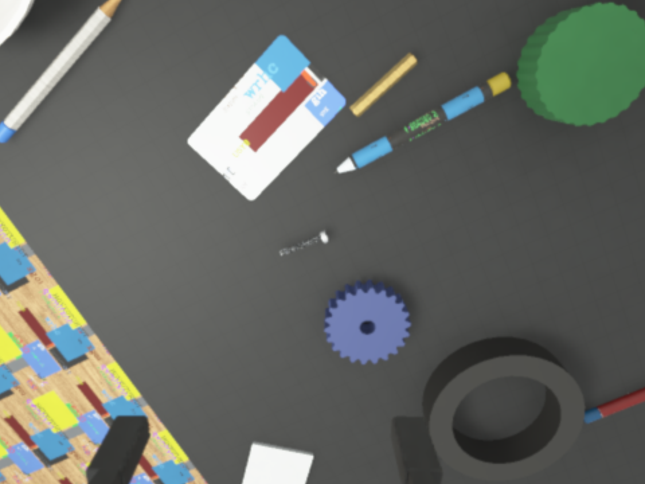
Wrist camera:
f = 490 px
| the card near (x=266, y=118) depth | 29.3 centimeters |
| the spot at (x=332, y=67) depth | 28.5 centimeters |
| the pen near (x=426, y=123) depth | 28.7 centimeters |
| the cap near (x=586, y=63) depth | 26.2 centimeters |
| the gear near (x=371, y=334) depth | 32.9 centimeters |
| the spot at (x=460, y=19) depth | 27.7 centimeters |
